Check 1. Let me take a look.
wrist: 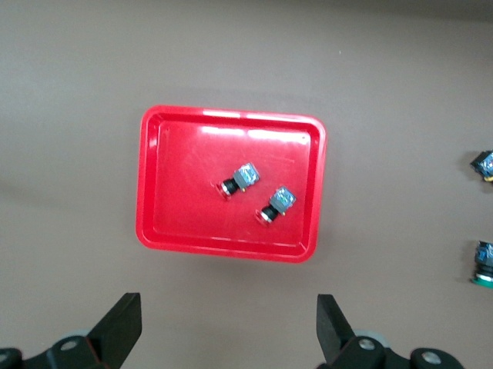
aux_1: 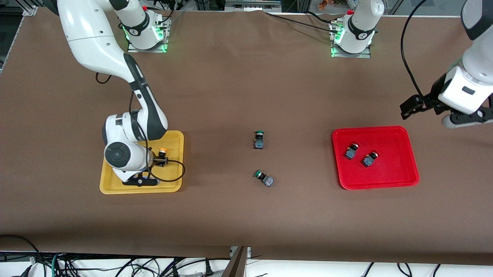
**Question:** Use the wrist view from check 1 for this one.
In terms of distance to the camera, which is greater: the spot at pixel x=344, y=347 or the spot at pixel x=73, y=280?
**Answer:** the spot at pixel x=73, y=280

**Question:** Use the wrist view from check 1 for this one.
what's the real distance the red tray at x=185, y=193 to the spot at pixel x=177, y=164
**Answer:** 2.2 inches

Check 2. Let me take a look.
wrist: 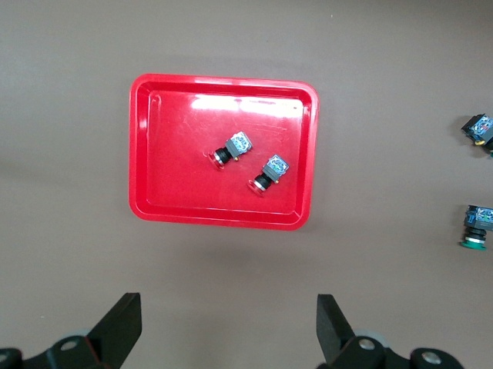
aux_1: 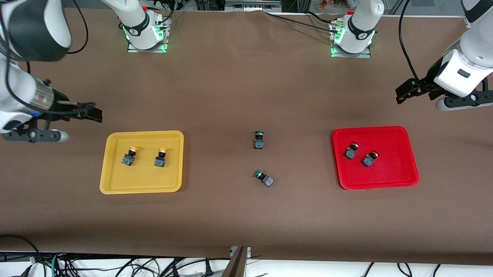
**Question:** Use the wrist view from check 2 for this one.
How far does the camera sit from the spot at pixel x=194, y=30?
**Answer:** 20.8 inches

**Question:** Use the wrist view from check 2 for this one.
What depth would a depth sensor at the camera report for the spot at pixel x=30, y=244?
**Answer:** 23.6 inches

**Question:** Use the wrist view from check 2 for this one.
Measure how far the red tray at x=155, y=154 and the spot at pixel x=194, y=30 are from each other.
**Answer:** 9.3 inches

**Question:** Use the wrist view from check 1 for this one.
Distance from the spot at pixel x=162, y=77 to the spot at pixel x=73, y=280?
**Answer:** 17.4 inches

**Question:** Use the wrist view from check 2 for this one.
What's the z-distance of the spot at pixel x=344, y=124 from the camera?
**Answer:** 21.3 inches

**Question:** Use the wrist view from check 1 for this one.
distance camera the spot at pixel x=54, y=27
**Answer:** 21.9 inches

